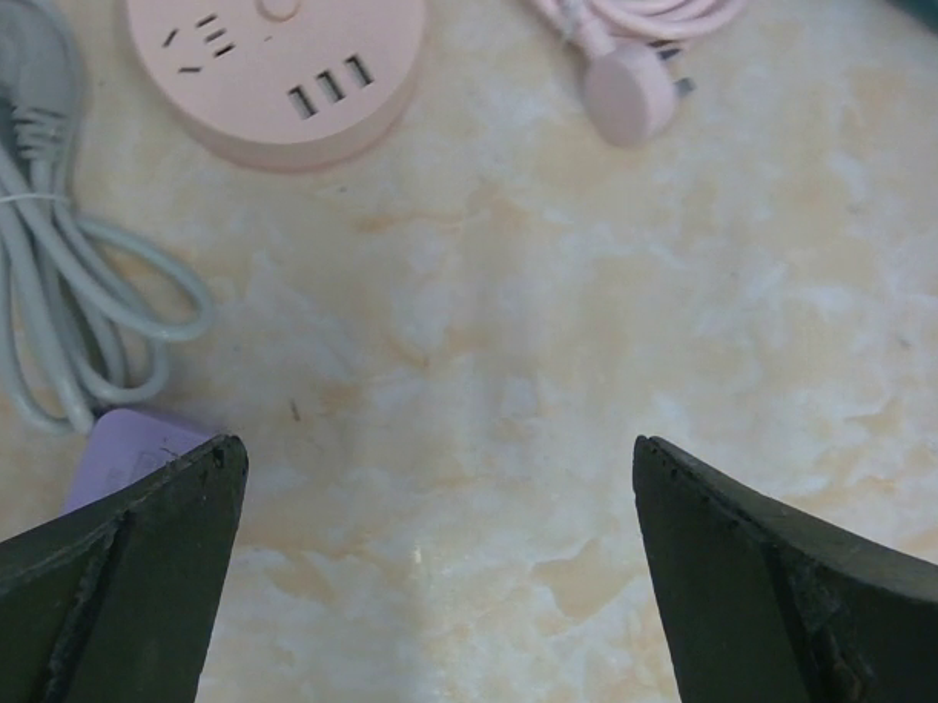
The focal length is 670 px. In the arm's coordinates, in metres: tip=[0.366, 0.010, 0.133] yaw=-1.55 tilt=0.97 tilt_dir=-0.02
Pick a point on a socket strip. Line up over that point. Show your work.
Socket strip: at (284, 75)
Going straight down, the gripper lands at: (421, 446)
Gap right in the image ≈ -0.051 m
Gap up in the image ≈ 0.134 m
Image right, in the arm's axes = (cos(yaw), sin(yaw)) = (cos(-1.55), sin(-1.55)) = (0.021, -1.000)
Image up, in the arm's axes = (-sin(yaw), cos(yaw)) = (1.000, 0.021)
Move = gap right * image right + gap up * image up = -0.051 * (0.021, -1.000) + 0.134 * (1.000, 0.021) = (0.133, 0.054) m
New position = tip + move = (0.366, 0.010) + (0.133, 0.054) = (0.499, 0.064) m
Distance to move = sqrt(0.133^2 + 0.054^2) = 0.144 m
Lined up before moving (within 0.02 m)? 0.144 >= 0.02, so no
